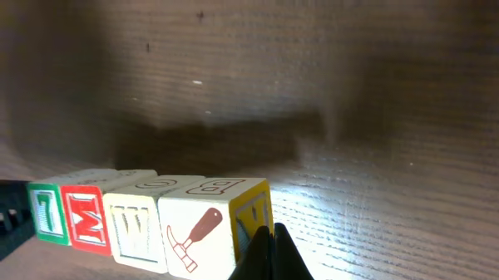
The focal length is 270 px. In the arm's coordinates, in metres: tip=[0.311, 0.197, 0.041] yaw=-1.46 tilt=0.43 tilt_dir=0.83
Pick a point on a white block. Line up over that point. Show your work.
White block: pixel (130, 203)
Where the gripper would land: (292, 204)
Offset right in the picture ≈ -0.045 m
Offset up in the picture ≈ 0.015 m
Picture right, in the arm's axes = (cos(yaw), sin(yaw)) = (cos(-1.46), sin(-1.46)) = (0.111, -0.994)
Picture up, in the arm's axes = (-sin(yaw), cos(yaw)) = (0.994, 0.111)
Move = offset right × picture right + offset up × picture up = -0.045 × (0.111, -0.994) + 0.015 × (0.994, 0.111) = (0.010, 0.046) m
New position = tip + move = (0.311, 0.197) + (0.010, 0.046) = (0.321, 0.243) m
Length of the move = √(0.010² + 0.046²) = 0.047 m
Already lined up (within 0.02 m)? 0.047 ≥ 0.02, so no
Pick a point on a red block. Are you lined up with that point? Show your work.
Red block: pixel (81, 196)
Where the gripper would land: (292, 204)
Offset right in the picture ≈ -0.077 m
Offset up in the picture ≈ 0.013 m
Picture right, in the arm's axes = (cos(yaw), sin(yaw)) = (cos(-1.46), sin(-1.46)) = (0.111, -0.994)
Picture up, in the arm's axes = (-sin(yaw), cos(yaw)) = (0.994, 0.111)
Move = offset right × picture right + offset up × picture up = -0.077 × (0.111, -0.994) + 0.013 × (0.994, 0.111) = (0.004, 0.078) m
New position = tip + move = (0.311, 0.197) + (0.004, 0.078) = (0.315, 0.275) m
Length of the move = √(0.004² + 0.078²) = 0.078 m
Lined up (within 0.02 m)? 0.078 ≥ 0.02, so no
